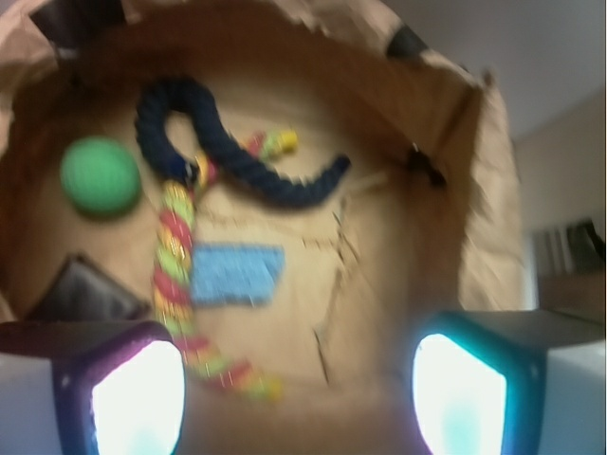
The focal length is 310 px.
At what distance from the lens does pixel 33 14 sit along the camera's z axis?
110mm

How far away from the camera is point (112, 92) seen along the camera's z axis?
0.661 ft

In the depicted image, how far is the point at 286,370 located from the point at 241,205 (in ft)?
0.36

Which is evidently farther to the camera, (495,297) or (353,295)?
(353,295)

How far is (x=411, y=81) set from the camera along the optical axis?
159 mm

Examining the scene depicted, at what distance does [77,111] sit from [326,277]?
19.6 centimetres

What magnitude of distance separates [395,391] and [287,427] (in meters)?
0.07

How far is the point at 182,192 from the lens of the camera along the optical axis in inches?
6.75

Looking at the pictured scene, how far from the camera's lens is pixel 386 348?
0.20 m

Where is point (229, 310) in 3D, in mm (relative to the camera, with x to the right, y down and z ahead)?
(-36, 48, 190)

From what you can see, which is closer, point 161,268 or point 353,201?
point 161,268

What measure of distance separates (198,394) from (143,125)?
0.16 metres

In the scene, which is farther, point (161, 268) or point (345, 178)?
point (345, 178)

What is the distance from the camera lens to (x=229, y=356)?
183 mm

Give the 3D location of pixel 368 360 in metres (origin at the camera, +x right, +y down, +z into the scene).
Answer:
(0.052, 0.083, 0.200)

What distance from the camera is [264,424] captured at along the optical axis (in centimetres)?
17.9

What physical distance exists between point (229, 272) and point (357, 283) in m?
0.09

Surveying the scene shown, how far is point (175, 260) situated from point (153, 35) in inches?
5.35

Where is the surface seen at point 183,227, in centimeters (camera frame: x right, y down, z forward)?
(-5.4, -0.2, 16.2)

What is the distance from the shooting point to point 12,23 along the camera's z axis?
0.345ft

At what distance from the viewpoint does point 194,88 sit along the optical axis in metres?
0.20
